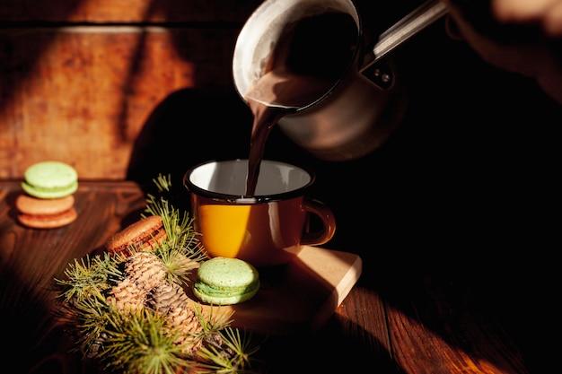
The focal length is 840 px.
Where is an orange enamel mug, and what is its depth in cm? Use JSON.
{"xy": [255, 213], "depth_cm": 54.0}
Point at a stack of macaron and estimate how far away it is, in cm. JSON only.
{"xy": [48, 195], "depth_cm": 63.8}
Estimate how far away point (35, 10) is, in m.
0.699
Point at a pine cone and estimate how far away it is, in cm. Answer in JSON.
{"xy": [178, 315], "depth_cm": 49.1}
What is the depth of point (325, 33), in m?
0.614
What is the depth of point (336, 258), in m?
0.582
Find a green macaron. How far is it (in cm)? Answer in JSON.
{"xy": [225, 281], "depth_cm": 51.1}
